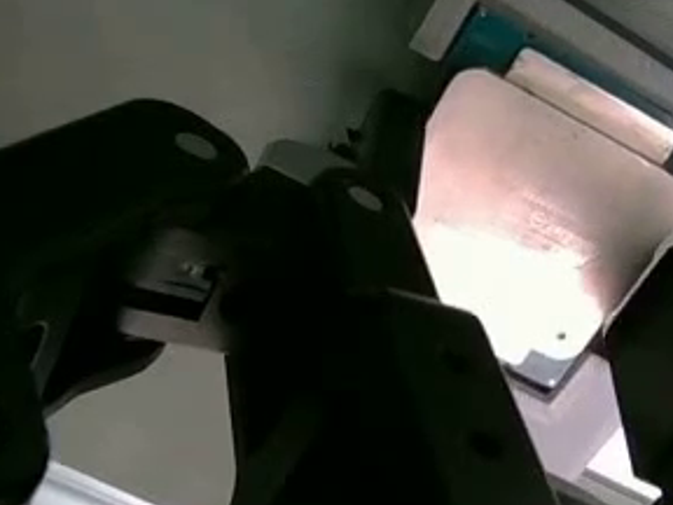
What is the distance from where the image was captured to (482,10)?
5.34 inches

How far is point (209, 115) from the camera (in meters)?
0.161

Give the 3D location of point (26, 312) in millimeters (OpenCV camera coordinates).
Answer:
(-28, 6, 90)

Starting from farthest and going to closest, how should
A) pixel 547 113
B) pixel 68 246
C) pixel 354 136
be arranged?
pixel 354 136 → pixel 547 113 → pixel 68 246

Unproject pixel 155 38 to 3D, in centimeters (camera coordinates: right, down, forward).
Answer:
(-2.9, -3.5, 15.7)

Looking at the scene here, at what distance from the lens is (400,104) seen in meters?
0.147

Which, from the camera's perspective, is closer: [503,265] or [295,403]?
[295,403]

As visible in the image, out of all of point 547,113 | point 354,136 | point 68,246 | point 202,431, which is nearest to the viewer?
point 68,246

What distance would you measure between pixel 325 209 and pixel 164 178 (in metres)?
0.019

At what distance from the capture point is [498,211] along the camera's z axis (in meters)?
0.146

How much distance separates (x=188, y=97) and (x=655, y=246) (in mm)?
81

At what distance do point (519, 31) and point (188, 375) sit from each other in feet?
0.311

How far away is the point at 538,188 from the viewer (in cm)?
14.3

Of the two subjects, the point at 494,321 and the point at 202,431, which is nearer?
the point at 494,321

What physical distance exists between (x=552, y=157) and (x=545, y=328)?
3.1 centimetres

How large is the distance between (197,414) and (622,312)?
88 mm

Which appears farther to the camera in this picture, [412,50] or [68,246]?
[412,50]

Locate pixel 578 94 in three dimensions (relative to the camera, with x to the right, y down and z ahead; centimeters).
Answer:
(3.7, -2.4, 13.8)

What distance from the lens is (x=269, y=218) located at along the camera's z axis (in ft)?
0.378

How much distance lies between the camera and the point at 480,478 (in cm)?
7.6

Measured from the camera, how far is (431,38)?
138 mm

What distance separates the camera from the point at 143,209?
3.98 inches
